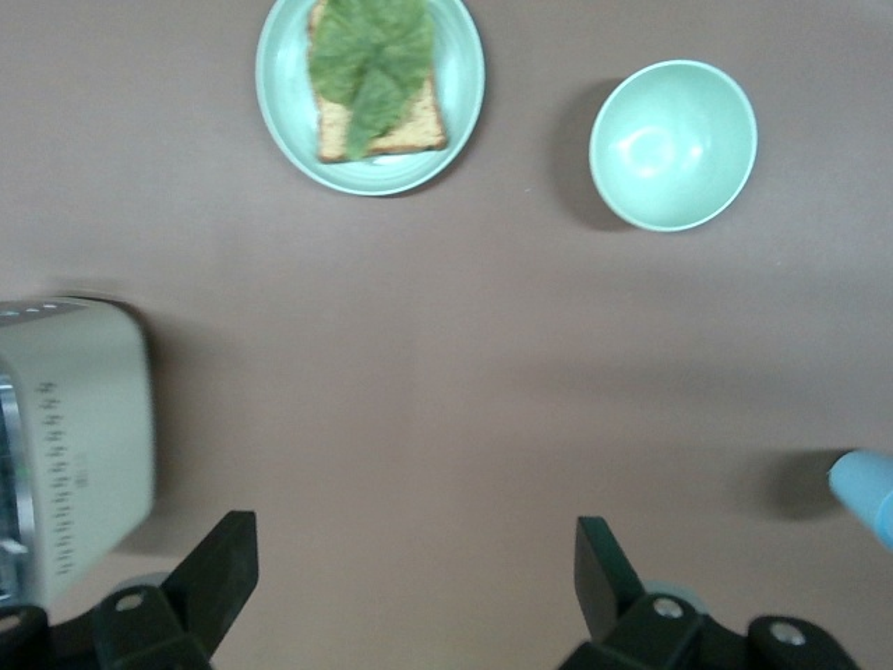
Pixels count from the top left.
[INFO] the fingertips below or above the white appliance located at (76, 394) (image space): below
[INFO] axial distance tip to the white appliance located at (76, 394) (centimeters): 28
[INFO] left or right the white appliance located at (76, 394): left
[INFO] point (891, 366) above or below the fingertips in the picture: above
